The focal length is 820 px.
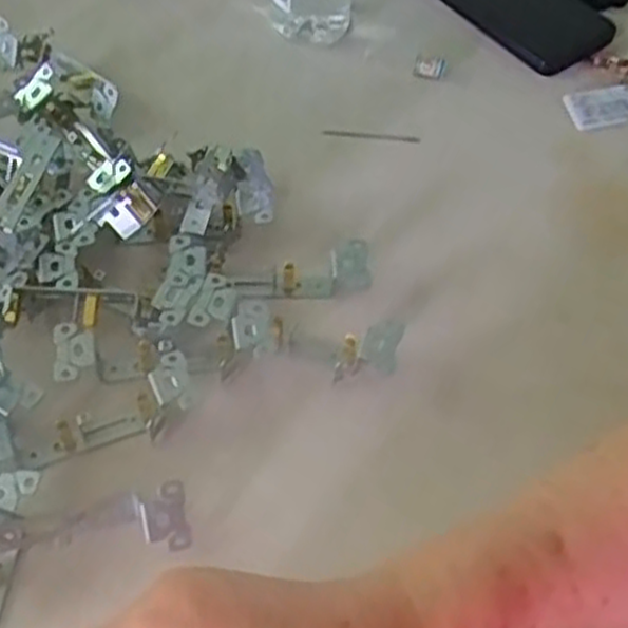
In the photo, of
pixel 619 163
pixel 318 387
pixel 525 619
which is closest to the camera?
pixel 525 619

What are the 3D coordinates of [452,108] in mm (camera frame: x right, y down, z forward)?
(89, -132, 535)

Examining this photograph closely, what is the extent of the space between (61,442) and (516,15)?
1.395ft

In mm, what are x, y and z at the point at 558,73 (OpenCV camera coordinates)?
(168, -165, 570)

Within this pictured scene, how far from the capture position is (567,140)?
0.540 m

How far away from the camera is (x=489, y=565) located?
0.285 meters

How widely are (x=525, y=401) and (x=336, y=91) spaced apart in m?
0.254

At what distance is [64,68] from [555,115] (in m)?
0.322

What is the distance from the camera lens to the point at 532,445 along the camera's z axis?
411 millimetres

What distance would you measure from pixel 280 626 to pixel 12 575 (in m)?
0.162

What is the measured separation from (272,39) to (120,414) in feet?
1.006

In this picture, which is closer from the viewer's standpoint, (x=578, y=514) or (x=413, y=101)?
(x=578, y=514)

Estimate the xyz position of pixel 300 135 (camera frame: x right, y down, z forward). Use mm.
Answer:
(-9, -113, 529)

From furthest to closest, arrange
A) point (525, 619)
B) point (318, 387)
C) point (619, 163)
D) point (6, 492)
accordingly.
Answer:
1. point (619, 163)
2. point (318, 387)
3. point (6, 492)
4. point (525, 619)

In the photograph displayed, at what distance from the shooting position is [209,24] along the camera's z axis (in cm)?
58.1

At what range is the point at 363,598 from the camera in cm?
26.8

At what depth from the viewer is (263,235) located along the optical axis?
46.9 centimetres

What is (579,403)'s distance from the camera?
0.422 meters

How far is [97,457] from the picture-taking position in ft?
1.280

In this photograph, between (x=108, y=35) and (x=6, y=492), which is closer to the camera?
(x=6, y=492)

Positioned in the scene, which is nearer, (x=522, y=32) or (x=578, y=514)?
(x=578, y=514)

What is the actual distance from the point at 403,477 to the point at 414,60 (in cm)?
29.9

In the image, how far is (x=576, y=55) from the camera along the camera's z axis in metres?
0.576
